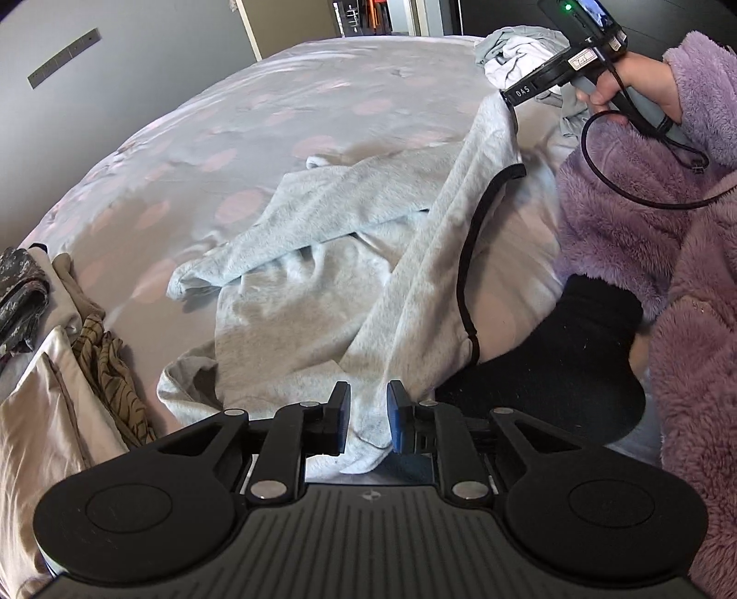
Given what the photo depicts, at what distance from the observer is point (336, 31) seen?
6.177ft

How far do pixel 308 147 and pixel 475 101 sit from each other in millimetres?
302

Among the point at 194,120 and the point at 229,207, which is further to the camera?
the point at 194,120

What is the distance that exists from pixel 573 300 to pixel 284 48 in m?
2.214

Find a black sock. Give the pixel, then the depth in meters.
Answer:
[566, 364], 0.202 meters

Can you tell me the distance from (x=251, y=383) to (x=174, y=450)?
0.176 metres

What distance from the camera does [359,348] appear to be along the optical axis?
0.242 m

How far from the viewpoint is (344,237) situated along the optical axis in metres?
0.310

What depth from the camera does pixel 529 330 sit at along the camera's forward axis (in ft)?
0.871

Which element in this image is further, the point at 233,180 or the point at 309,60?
the point at 309,60

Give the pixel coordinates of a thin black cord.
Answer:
(465, 257)

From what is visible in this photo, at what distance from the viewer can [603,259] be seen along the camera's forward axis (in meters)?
0.215

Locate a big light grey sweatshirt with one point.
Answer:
[295,318]

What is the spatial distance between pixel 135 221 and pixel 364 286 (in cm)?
44.7

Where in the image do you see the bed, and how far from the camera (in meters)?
(285, 120), 0.567 meters

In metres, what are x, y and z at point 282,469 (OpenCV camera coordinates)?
(-0.019, 0.035, 0.067)

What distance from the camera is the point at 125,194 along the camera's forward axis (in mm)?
556

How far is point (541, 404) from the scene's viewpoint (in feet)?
0.639

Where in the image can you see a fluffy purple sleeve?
[700, 88]

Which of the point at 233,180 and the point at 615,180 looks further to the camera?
the point at 233,180

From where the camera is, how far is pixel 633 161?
0.674ft

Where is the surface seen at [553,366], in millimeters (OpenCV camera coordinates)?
(124, 39, 206)
